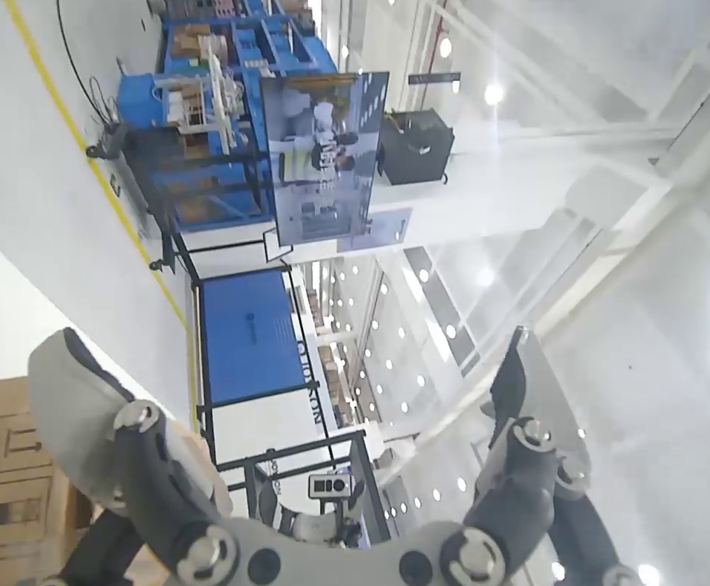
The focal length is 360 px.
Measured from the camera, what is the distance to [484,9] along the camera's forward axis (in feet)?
14.16

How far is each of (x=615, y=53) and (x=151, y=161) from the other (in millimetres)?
4895

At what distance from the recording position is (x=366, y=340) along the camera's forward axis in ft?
21.07

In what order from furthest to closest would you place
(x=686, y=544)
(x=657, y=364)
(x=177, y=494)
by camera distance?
(x=657, y=364) > (x=686, y=544) > (x=177, y=494)

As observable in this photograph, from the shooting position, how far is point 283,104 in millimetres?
2321

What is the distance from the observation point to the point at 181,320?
10.640ft

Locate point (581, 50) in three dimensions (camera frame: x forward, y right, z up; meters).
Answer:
(4.093, 2.563, 2.745)

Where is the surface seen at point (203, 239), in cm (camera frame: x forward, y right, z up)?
(365.4, -157.2, 55.4)

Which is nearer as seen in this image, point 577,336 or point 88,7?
point 88,7

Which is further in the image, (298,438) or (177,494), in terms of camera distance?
(298,438)

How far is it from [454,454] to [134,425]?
679.0 cm

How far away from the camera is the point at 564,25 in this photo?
13.211 ft

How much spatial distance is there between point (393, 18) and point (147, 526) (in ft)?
20.07

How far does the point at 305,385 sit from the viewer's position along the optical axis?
3396 mm

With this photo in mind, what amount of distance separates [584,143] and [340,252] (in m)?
3.13

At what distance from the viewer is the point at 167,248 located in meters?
2.83

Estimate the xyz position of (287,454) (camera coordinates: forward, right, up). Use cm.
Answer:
(99.4, -19.7, -46.9)

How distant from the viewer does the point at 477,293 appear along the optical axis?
18.825ft

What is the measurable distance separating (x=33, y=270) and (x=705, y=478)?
588.7 cm

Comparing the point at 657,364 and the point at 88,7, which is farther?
the point at 657,364

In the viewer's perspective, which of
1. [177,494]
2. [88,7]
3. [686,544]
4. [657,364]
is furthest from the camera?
[657,364]

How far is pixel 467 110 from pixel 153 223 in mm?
4102

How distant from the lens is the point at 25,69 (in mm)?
1473
